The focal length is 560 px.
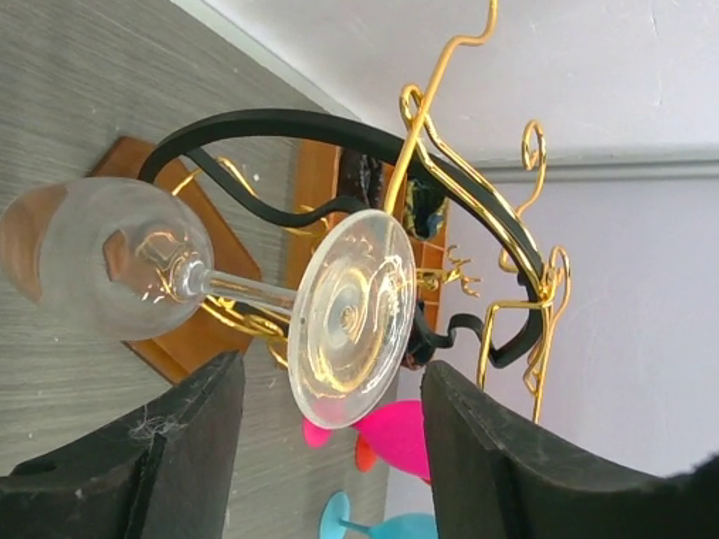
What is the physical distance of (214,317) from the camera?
46.8 cm

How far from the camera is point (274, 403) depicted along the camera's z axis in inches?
22.69

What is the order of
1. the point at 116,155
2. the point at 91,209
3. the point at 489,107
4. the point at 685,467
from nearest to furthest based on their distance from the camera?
1. the point at 91,209
2. the point at 116,155
3. the point at 489,107
4. the point at 685,467

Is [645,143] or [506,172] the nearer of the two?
[645,143]

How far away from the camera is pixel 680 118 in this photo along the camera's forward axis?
2.114 ft

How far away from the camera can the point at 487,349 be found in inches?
12.00

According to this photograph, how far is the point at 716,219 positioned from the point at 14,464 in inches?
32.55

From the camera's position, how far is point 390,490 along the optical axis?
0.878m

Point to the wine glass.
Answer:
(128,258)

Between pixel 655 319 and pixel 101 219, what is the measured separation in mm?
760

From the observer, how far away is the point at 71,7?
36.0cm

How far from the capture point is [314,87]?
61.6 centimetres

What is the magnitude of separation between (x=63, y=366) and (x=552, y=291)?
0.313 metres

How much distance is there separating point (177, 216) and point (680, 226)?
74.9cm

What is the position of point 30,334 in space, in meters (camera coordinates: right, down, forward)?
(-0.209, 0.041, 0.342)

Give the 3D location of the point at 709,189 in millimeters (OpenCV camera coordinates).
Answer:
(467, -106, 758)

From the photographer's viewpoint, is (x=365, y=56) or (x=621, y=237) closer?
(x=365, y=56)

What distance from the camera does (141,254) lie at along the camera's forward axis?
7.88 inches
